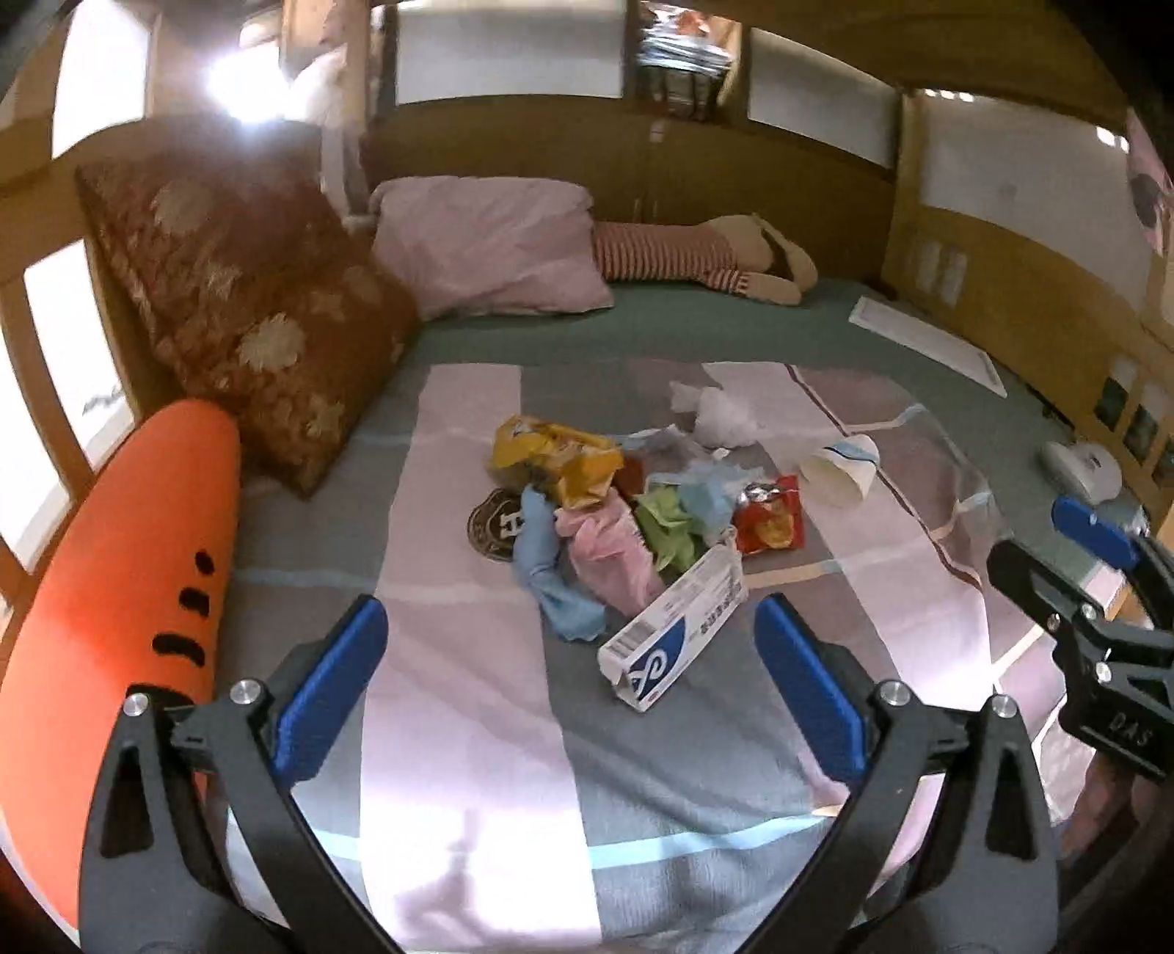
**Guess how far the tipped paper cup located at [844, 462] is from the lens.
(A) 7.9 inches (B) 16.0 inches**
B

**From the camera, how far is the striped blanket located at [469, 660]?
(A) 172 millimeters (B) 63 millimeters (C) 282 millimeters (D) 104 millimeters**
C

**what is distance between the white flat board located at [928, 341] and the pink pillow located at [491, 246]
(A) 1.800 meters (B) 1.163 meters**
B

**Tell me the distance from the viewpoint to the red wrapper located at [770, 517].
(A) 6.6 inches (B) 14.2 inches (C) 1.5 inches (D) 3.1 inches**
B

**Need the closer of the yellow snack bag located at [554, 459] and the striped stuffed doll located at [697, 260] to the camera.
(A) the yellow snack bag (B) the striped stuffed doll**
A

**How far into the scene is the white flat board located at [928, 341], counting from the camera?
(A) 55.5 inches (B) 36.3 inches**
B

